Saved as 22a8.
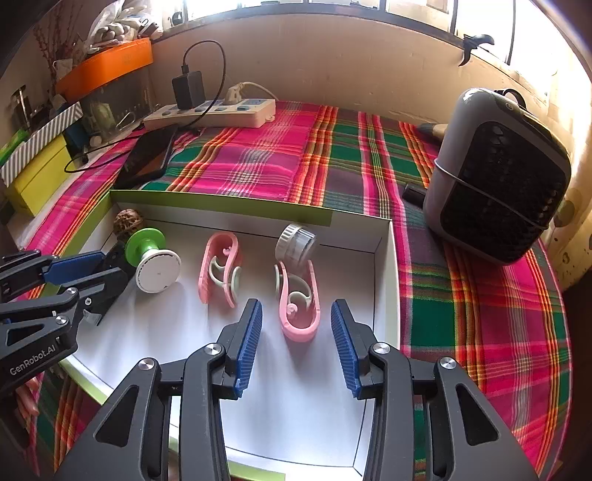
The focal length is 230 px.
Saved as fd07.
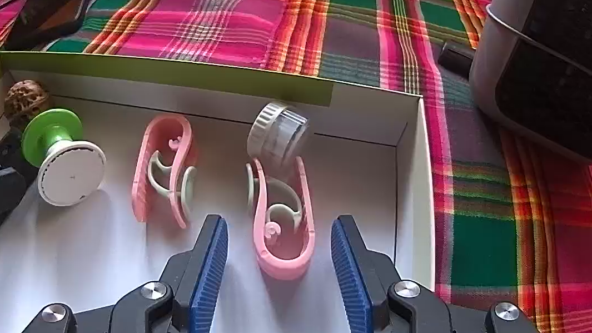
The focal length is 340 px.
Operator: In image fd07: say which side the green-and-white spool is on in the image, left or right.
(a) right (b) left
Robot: (b) left
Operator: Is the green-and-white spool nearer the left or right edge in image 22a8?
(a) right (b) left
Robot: (b) left
